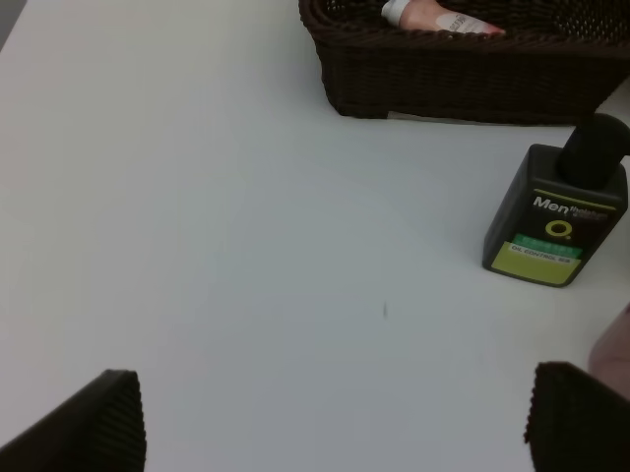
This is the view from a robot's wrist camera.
1. Please report the distance between the lens and the dark basket at 463,74.
1) 237cm
2) 514cm
3) 50cm
4) 109cm
3
2. Is pixel 62,159 or the pump bottle at 556,221 the nearer one?
1) pixel 62,159
2) the pump bottle at 556,221
2
3. Pixel 33,214 is it farther from camera than pixel 357,371?
1) Yes
2) No
1
4. Give an estimate of the distance between pixel 62,159 and the dark basket at 463,74.
1) 18cm
2) 49cm
3) 35cm
4) 25cm
3
5. Which is nearer in depth, pixel 543,50 or pixel 319,137?
1) pixel 543,50
2) pixel 319,137
1
6. What's the range from the camera to pixel 290,165?
1) 53cm
2) 25cm
3) 111cm
1
7. How far is it from pixel 319,137 over to the pump bottle at 556,221?
1) 11cm
2) 23cm
2
